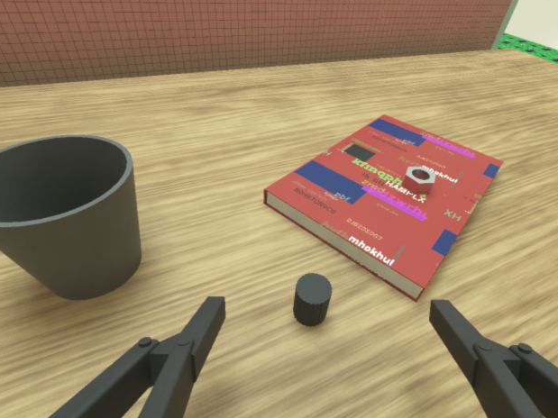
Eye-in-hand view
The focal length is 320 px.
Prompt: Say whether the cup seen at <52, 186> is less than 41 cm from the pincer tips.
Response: Yep.

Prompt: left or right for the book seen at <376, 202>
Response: Right.

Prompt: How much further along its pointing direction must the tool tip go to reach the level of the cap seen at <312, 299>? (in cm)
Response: 2.5 cm.

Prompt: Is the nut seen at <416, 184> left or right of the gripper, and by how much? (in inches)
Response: Right: 3.4 in.

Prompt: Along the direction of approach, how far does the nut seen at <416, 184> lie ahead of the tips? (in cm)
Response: 13.5 cm.

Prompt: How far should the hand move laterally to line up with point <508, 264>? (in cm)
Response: Right: 15.4 cm.

